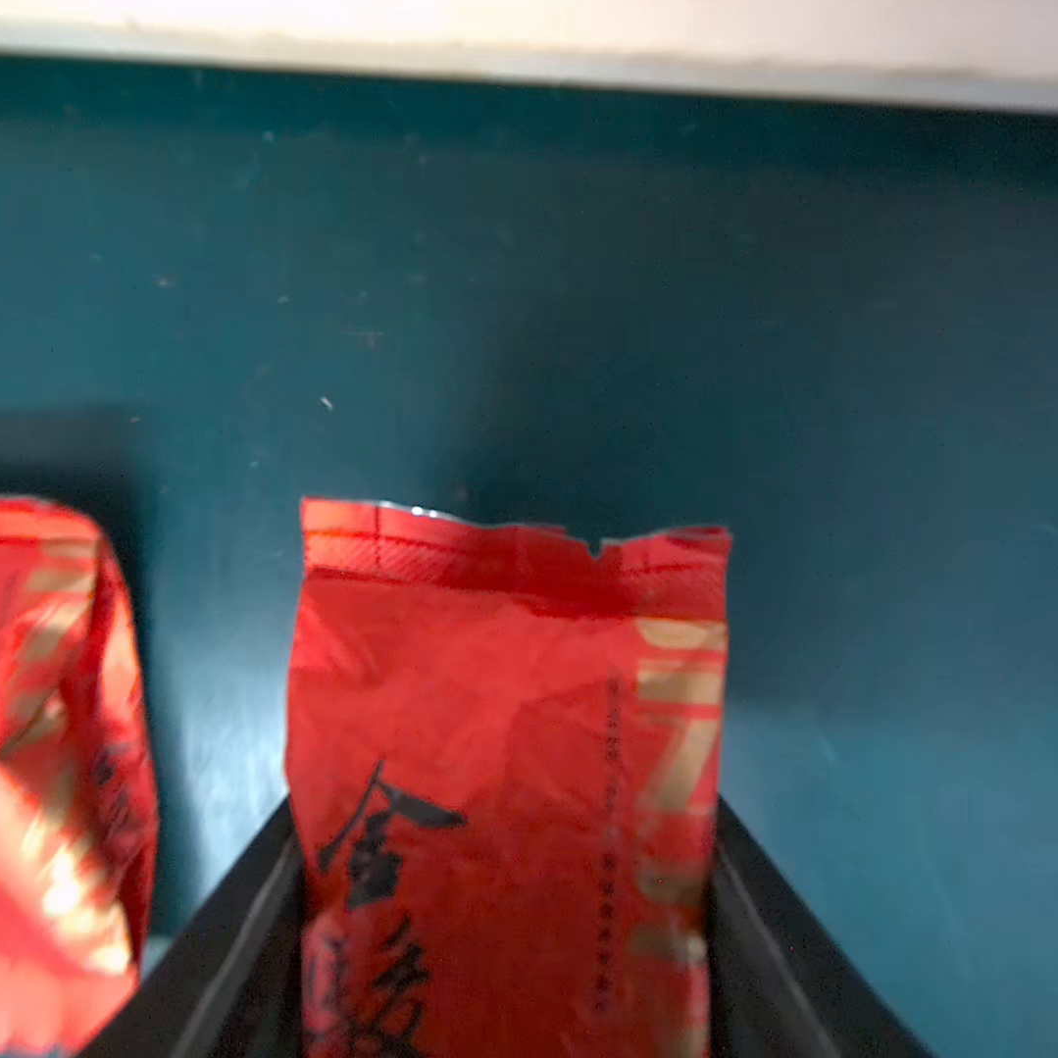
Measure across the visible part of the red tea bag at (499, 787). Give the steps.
Actual size: about 4.6 cm
Endpoints: (288, 777), (715, 798)
Size in the image = sqrt((715 - 288)^2 + (798 - 777)^2) = 428 px
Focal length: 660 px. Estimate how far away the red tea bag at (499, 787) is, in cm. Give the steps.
Distance from the camera = focal length * actual size / size in the image = 660 * 4.6 / 428 = 7.1 cm
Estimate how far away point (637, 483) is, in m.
0.127
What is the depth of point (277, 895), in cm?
7.2
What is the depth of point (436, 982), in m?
0.067
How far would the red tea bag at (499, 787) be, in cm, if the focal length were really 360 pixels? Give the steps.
Distance from the camera = focal length * actual size / size in the image = 360 * 4.6 / 428 = 3.9 cm
